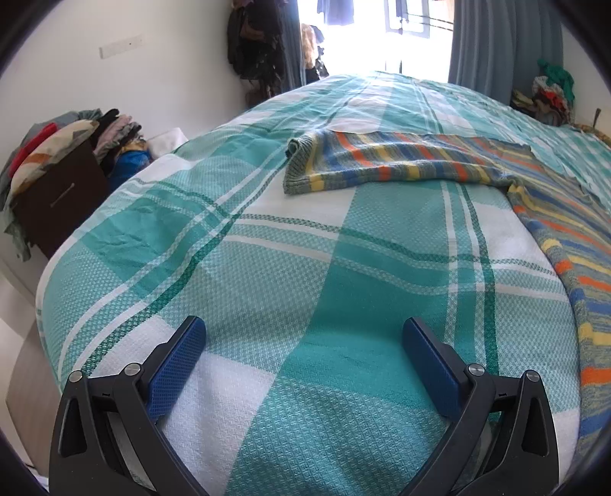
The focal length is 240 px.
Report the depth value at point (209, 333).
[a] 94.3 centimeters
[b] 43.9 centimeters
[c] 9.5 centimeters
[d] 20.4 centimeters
c
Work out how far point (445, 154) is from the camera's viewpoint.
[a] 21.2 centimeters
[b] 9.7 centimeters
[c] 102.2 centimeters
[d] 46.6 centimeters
a
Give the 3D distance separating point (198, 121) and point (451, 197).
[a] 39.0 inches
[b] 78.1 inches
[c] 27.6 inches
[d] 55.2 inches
b
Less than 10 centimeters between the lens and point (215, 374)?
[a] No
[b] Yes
b
